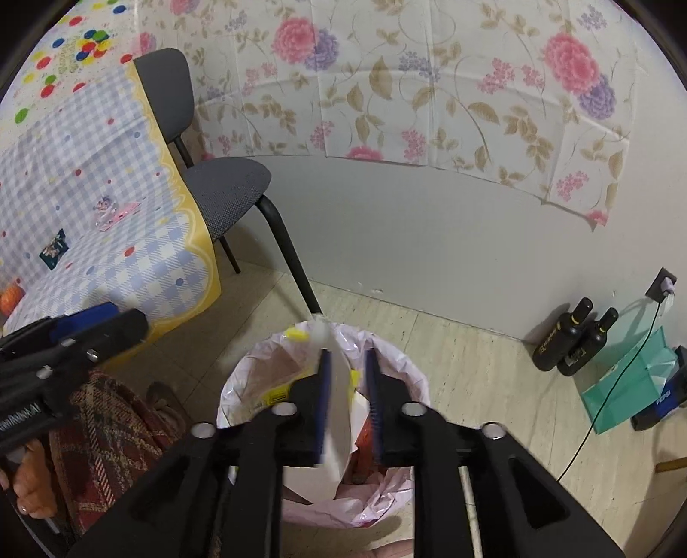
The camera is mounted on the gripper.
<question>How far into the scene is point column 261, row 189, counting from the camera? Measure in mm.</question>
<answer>306 millimeters</answer>
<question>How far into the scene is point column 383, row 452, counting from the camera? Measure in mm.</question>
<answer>66 millimeters</answer>
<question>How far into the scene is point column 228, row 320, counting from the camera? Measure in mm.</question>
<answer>756 millimeters</answer>
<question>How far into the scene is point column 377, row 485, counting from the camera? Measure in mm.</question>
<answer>283 millimeters</answer>
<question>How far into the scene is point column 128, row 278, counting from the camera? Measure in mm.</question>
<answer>207 millimeters</answer>
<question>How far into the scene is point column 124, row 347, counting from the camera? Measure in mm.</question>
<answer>96 millimeters</answer>
